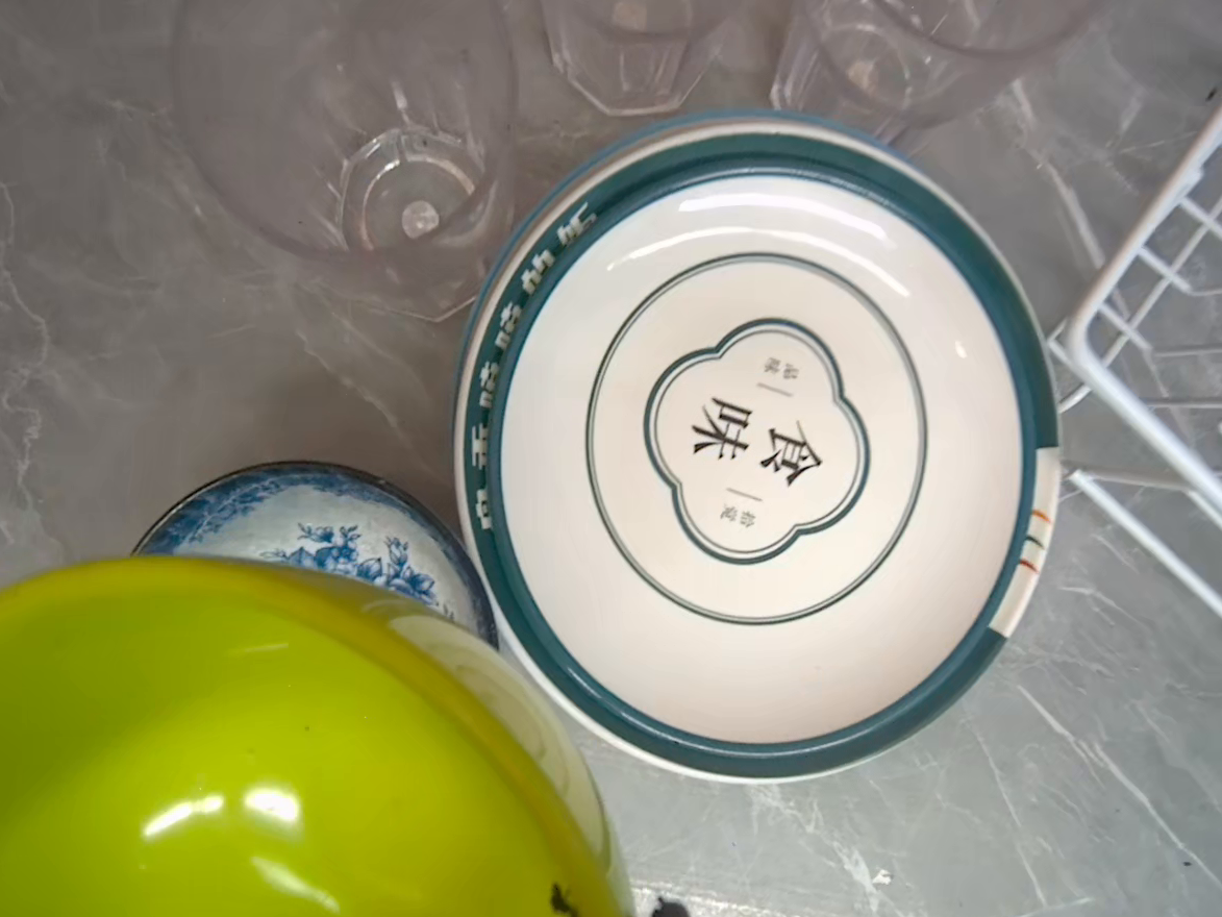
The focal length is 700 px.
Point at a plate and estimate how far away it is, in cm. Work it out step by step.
Pixel: (755, 419)
Endpoints: (456, 470), (1056, 424)
Size in pixels = √((1056 - 456)² + (470 - 424)²) = 602 px
Physical size ≈ 19.7 cm
Distance = focal length × physical size / size in pixels = 700 × 19.7 / 602 = 22.9 cm
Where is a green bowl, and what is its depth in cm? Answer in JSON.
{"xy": [200, 836], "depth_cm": 13.0}
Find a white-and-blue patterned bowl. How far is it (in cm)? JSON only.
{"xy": [304, 515], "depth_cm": 22.5}
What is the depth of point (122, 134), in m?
0.255
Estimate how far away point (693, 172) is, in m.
0.223
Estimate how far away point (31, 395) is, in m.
0.256
